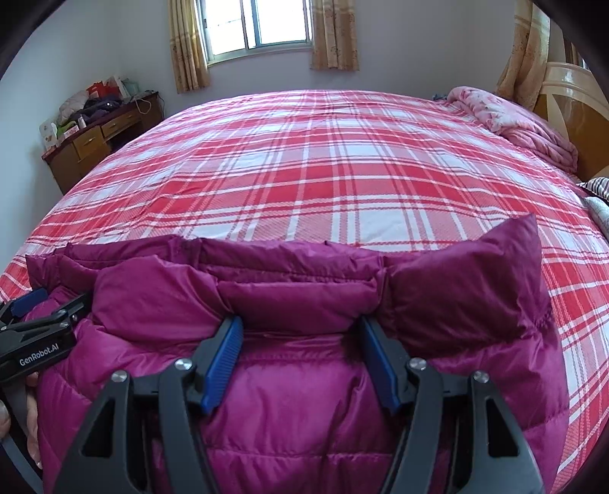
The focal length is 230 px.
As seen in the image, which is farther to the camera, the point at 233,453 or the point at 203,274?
the point at 203,274

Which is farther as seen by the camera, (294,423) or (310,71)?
(310,71)

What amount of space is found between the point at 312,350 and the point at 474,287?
3.37 inches

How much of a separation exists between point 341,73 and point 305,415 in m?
1.992

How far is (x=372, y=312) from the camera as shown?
10.8 cm

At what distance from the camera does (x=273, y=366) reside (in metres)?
0.102

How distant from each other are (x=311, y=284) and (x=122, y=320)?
10.8 cm

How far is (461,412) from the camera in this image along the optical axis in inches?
2.21

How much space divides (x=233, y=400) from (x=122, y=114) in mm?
2324

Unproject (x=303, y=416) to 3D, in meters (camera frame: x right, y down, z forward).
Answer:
(0.003, 0.067, 0.085)

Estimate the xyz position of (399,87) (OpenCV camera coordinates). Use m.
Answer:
(0.801, -1.350, 1.321)

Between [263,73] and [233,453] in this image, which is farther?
[263,73]

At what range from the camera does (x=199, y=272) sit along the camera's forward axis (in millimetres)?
113

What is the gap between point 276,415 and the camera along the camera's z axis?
8.5cm

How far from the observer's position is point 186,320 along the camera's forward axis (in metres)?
0.106

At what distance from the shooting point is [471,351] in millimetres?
87

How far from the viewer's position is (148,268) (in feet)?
0.364

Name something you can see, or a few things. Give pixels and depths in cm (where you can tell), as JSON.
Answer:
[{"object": "pink quilt", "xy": [513, 121]}, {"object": "jacket", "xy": [304, 417], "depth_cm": 8.4}, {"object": "headboard", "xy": [571, 99]}]
